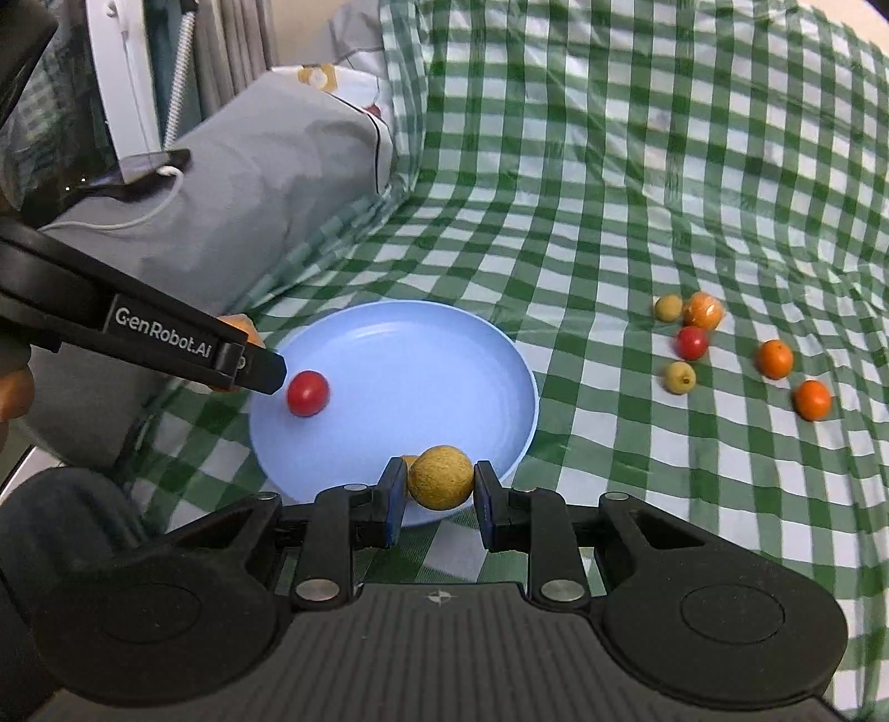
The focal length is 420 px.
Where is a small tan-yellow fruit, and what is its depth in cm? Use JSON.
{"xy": [440, 478], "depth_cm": 13.2}
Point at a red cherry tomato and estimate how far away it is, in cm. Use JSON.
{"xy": [307, 393], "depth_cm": 27.8}
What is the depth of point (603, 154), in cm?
47.9
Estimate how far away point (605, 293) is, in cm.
38.7
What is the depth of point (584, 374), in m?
0.32
